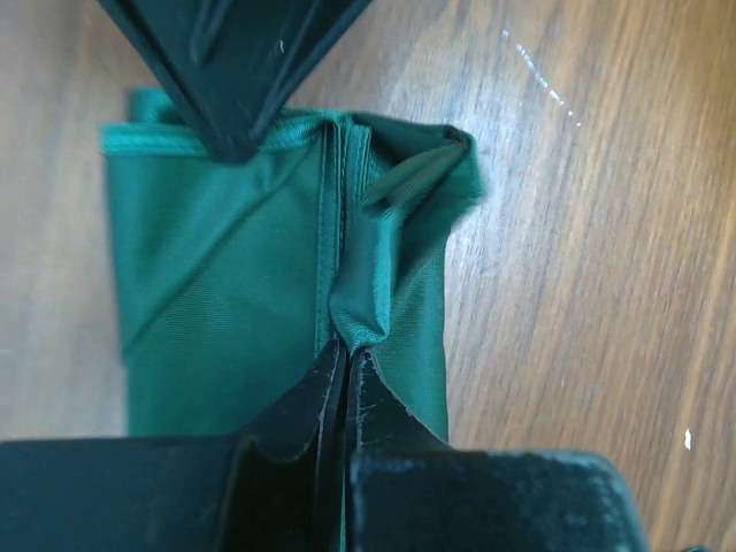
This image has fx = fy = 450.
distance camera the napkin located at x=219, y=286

14.4 cm

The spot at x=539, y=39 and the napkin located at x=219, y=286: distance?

14.3 cm

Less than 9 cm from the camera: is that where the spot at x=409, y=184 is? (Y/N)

N

